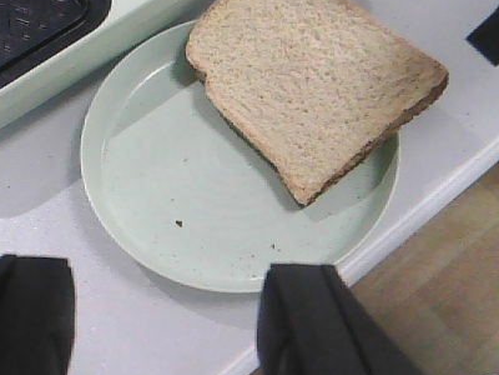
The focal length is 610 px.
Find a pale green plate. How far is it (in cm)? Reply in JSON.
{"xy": [179, 189], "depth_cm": 37.3}
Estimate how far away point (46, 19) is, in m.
0.37
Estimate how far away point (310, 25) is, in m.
0.40
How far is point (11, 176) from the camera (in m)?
0.39
